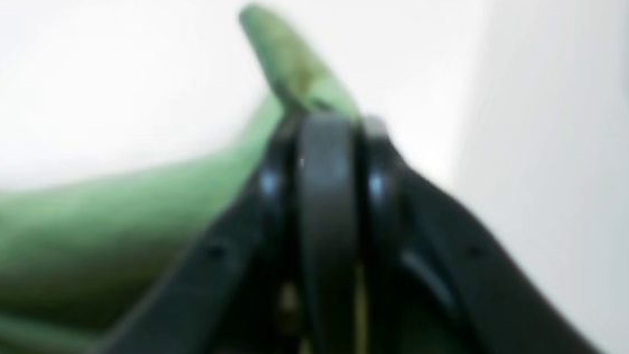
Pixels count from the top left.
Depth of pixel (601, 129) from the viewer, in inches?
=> It's roughly 13.3 inches from the lens.
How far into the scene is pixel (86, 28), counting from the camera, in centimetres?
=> About 27.5 centimetres.
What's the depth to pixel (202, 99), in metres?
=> Depth: 0.278 metres.
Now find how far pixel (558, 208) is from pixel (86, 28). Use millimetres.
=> The distance is about 239 millimetres.
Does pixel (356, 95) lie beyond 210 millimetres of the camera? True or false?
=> True
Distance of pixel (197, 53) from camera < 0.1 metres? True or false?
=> False
